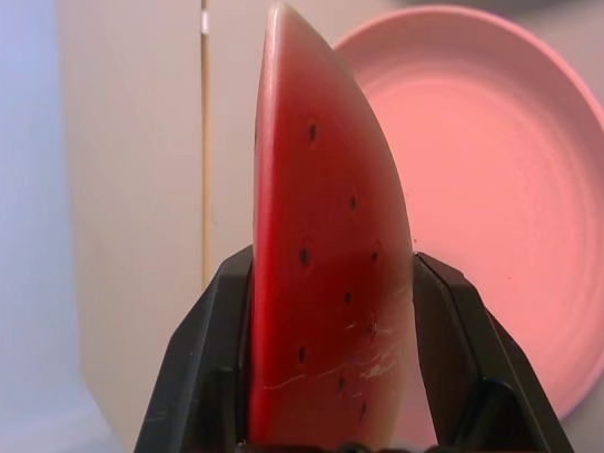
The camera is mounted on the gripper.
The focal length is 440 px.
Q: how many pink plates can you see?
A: there's one pink plate.
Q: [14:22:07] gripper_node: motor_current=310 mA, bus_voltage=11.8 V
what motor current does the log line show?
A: 310 mA
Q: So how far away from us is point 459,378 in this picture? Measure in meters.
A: 0.09 m
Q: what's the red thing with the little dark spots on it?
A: it's a slice of watermelon, and it looks like a toy one.
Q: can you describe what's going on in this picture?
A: a black gripper is close around a red watermelon slice with dark seeds. a round pink plate sits behind it on a pale surface, and there's a bluish-white area off to the left.
